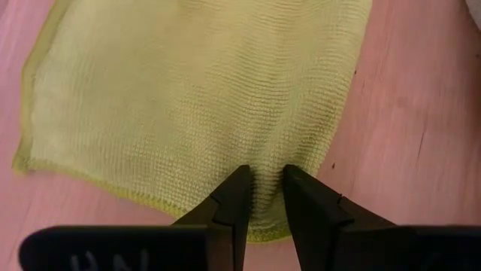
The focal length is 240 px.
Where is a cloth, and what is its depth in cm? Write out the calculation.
Location: (181, 89)
Edge pixels: (39, 37), (335, 128)
Apparent span = √((335 - 39)² + (128 - 37)²) = 310 px
Physical span ≈ 14.6 cm
Depth = focal length × physical span / apparent span = 240 × 14.6 / 310 = 11.3 cm
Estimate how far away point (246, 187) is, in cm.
8.6
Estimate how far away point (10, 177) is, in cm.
10.8
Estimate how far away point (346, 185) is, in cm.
10.9
